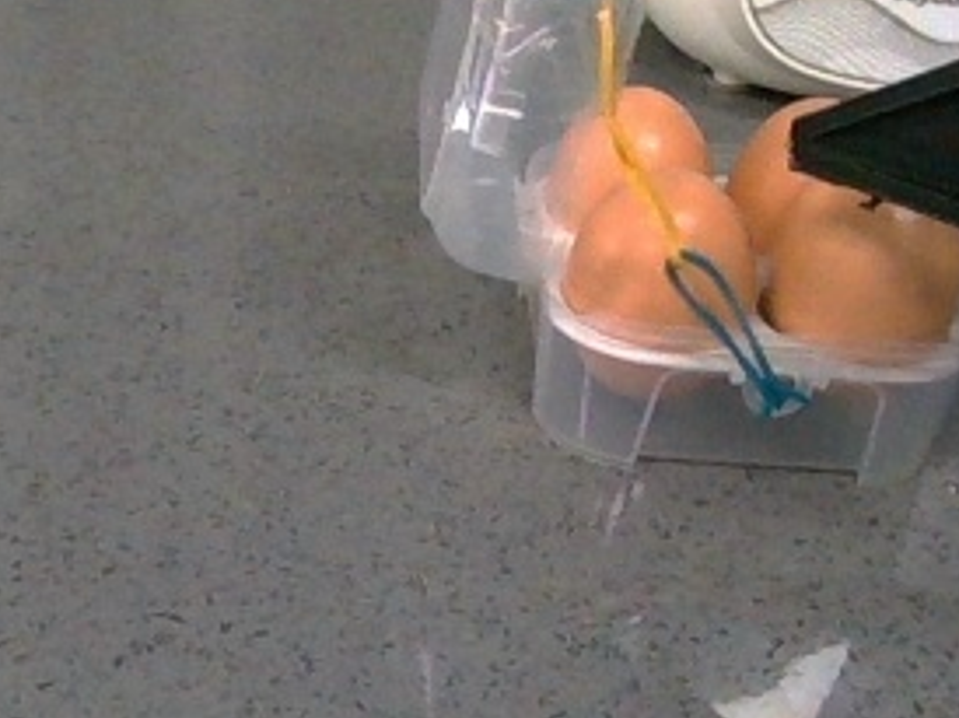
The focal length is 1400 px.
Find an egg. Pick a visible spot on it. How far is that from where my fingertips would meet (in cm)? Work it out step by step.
Where the fingertips would meet: at (436, 656), depth ≈ 10.2 cm
Egg: at (862, 278), depth ≈ 30.6 cm
Forward = object depth - fingertip depth = 30.6 - 10.2 = 20.4 cm
Right of the fingertips ≈ 11.2 cm
Down from the fingertips ≈ -4.0 cm
Distance = sqrt(forward^2 + right^2 + down^2) = sqrt(20.4^2 + 11.2^2 + (-4.0)^2) = 23.6 cm
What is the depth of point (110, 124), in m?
0.482
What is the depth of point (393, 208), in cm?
43.4
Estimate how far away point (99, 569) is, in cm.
28.7
